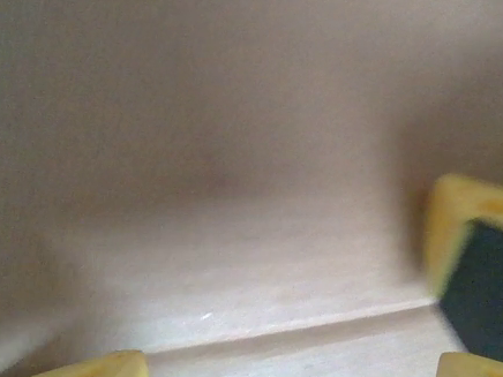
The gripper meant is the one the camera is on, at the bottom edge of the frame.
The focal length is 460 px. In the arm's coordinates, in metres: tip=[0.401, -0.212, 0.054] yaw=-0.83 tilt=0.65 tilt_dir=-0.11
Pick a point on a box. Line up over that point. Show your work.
Box: at (264, 326)
Where the gripper would land: (218, 321)
Offset right in the image ≈ 0.014 m
Offset up in the image ≈ -0.004 m
Image right, in the arm's axes = (cos(yaw), sin(yaw)) = (cos(-0.83), sin(-0.83)) = (0.675, -0.738)
Image up, in the arm's axes = (-sin(yaw), cos(yaw)) = (0.738, 0.675)
Move = offset right × image right + offset up × image up = 0.014 × (0.675, -0.738) + (-0.004) × (0.738, 0.675) = (0.006, -0.013) m
New position = tip + move = (0.401, -0.212) + (0.006, -0.013) = (0.407, -0.225) m
Length of the move = √(0.006² + (-0.013)²) = 0.014 m
Already lined up (within 0.02 m)? 0.014 < 0.02, so yes
